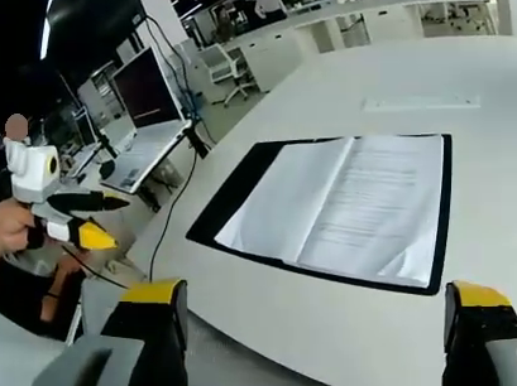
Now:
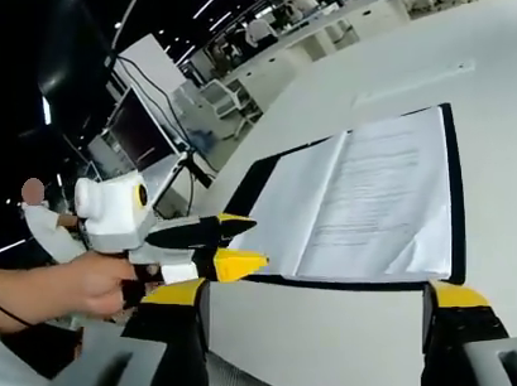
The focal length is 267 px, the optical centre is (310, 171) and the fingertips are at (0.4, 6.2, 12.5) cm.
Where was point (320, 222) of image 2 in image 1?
[322, 219]
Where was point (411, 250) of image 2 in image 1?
[402, 259]
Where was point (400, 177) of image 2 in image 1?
[398, 193]
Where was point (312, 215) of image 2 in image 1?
[315, 210]
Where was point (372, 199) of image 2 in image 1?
[372, 208]
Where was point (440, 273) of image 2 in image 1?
[422, 282]
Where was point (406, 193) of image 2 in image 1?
[402, 209]
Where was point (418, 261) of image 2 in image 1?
[406, 269]
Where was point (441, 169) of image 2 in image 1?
[435, 195]
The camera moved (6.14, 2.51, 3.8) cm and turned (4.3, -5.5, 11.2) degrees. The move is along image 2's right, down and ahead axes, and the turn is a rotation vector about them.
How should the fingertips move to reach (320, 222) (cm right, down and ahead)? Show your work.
Match in image 1: (322, 219)
Lens distortion: small
With the camera's turn undone = (322, 219) rotated by (-4.3, 5.5, -11.2) degrees = (360, 235)
Shift in x = 360 − 320 = 40 px
Pixels from centre = 360 − 310 = 50 px
Depth = (focal length × move right − pixels from centre × move ahead) / shift = (267 × 6.14 − 50 × 3.8) / 40 = (1639.38 − 190) / 40 = 1449.38 / 40 = 36.2 cm
Right of the camera ≈ 1.4 cm
Down from the camera ≈ 7.1 cm
From the fingertips = (right, down, depth) − fingertips = (1.4, 7.1, 36.2) − (0.4, 6.2, 12.5) = (1.0, 0.9, 23.7) cm
Is that point where the fingertips would close? no
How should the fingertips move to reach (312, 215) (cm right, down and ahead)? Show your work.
Match in image 1: (315, 210)
Lens distortion: small
With the camera's turn undone = (315, 210) rotated by (-4.3, 5.5, -11.2) degrees = (351, 227)
Shift in x = 351 − 312 = 39 px
Pixels from centre = 351 − 310 = 41 px
Depth = (focal length × move right − pixels from centre × move ahead) / shift = (267 × 6.14 − 41 × 3.8) / 39 = (1639.38 − 155.8) / 39 = 1483.58 / 39 = 38.0 cm
Right of the camera = (x − centre x) × depth / focal length = (312 − 310) × 38.0 / 267 = 0.3 cm
Down from the camera = (y − centre y) × depth / focal length = (215 − 171) × 38.0 / 267 = 6.3 cm
From the fingertips = (right, down, depth) − fingertips = (0.3, 6.3, 38.0) − (0.4, 6.2, 12.5) = (-0.1, 0.1, 25.5) cm
Is that point where the fingertips would close? no
